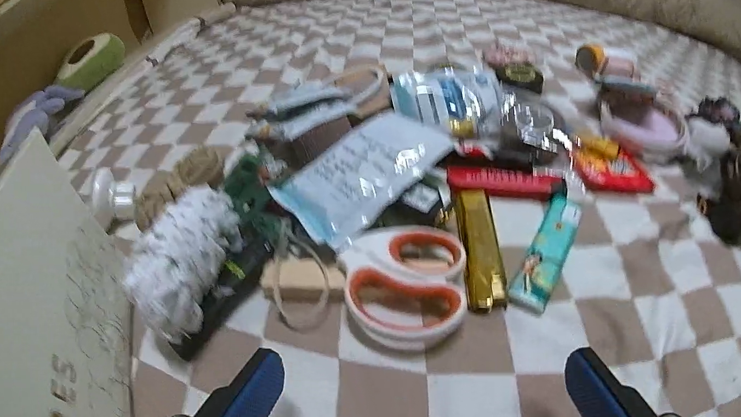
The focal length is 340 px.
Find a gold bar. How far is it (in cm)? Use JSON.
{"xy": [481, 253], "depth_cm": 17.8}
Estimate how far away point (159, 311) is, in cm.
11.2
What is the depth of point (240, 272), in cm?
15.8
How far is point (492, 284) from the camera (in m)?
0.166
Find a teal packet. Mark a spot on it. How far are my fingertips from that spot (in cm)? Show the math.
Where the fingertips would meet: at (421, 343), depth ≈ 13.1 cm
Teal packet: at (545, 253), depth ≈ 17.5 cm
Ahead = object depth - fingertip depth = 17.5 - 13.1 = 4.4 cm
Right of the fingertips ≈ 6.8 cm
Down from the fingertips ≈ -3.6 cm
Total distance = √(ahead² + right² + down²) = √(4.4² + 6.8² + (-3.6)²) = 8.9 cm
